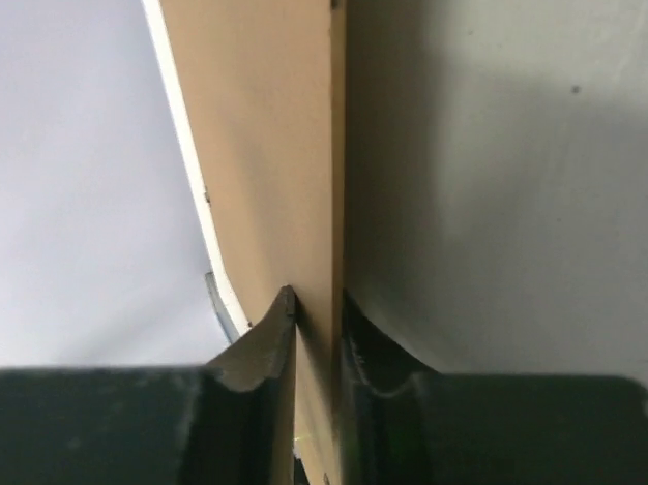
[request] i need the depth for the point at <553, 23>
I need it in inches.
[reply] 2.6 inches
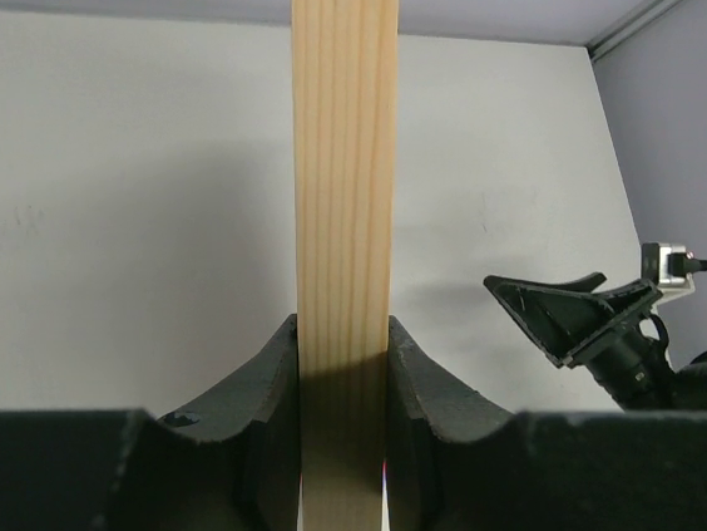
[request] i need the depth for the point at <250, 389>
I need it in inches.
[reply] 3.5 inches
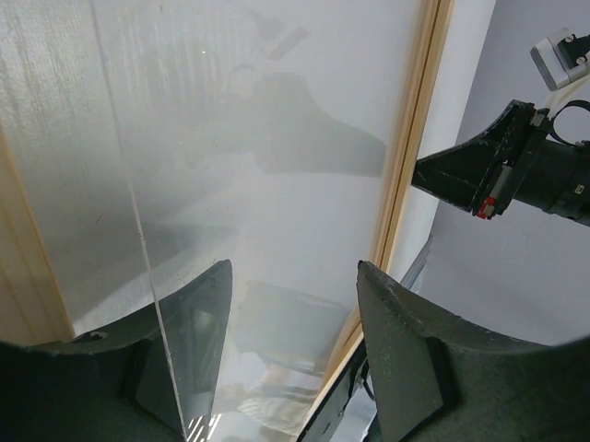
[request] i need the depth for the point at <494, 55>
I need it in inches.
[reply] 23.8 inches
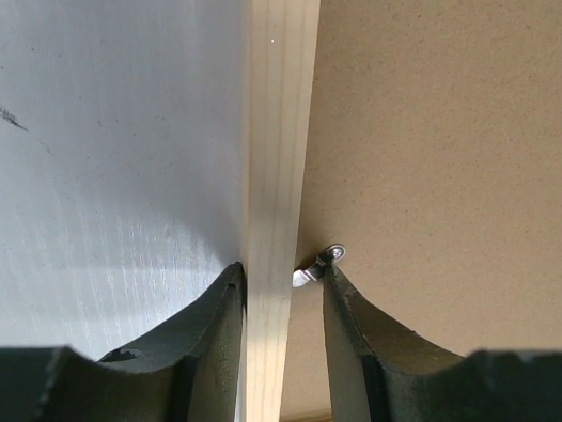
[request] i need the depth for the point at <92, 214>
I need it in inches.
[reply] 5.0 inches
